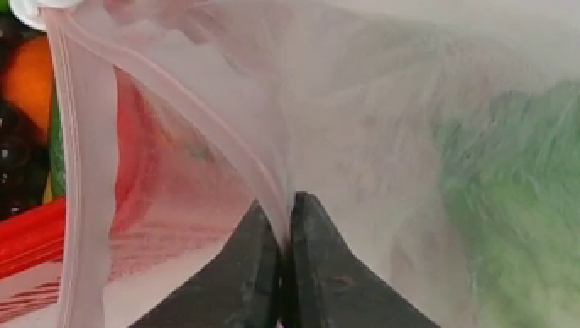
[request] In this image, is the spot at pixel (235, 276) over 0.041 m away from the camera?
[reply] Yes.
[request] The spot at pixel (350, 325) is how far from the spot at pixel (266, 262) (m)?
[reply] 0.028 m.
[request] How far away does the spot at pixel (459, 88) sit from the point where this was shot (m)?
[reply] 0.418 m.
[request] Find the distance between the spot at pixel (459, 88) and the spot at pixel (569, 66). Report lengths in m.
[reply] 0.062 m.
